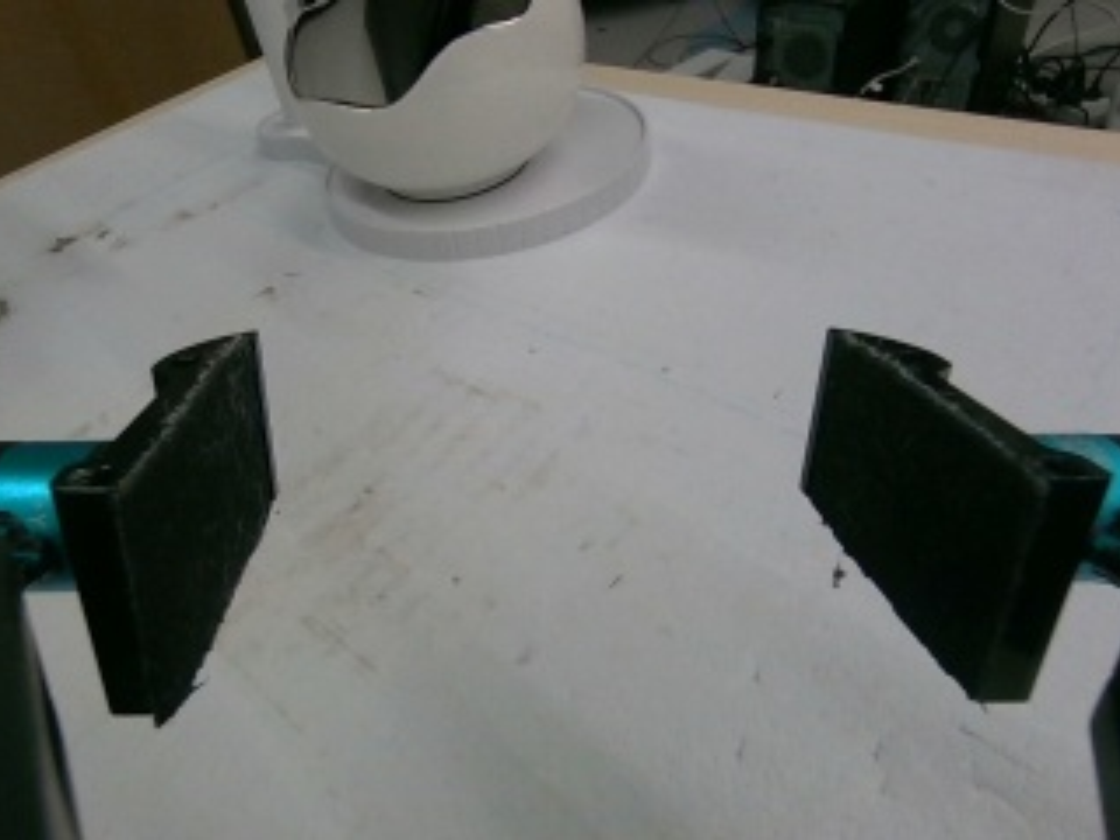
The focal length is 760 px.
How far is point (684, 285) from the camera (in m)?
0.297
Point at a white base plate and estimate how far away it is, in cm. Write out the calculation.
Position in the image: (579, 180)
Opposite edges: (346, 236), (647, 140)
Span in pixels = sqrt((647 - 346)^2 + (236 - 140)^2) = 316 px
Physical span ≈ 15.0 cm
Depth = focal length * physical span / span in pixels = 760 * 15.0 / 316 = 36.1 cm
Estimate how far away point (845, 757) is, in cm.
16.3
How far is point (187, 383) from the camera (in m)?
0.089
